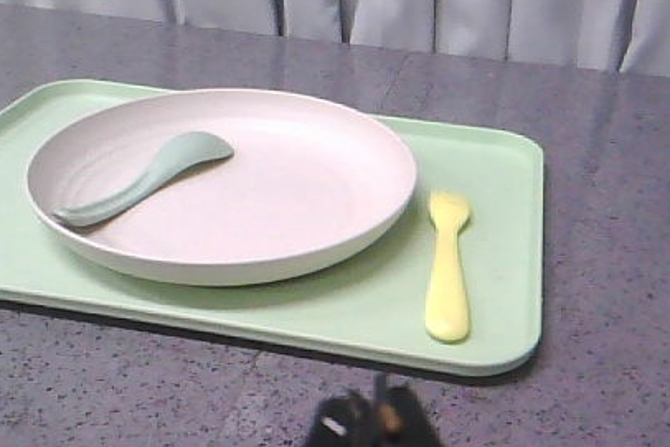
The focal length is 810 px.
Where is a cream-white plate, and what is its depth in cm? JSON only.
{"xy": [317, 180], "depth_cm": 53.1}
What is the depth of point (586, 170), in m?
0.568
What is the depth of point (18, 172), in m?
0.526
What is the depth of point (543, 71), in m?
0.740
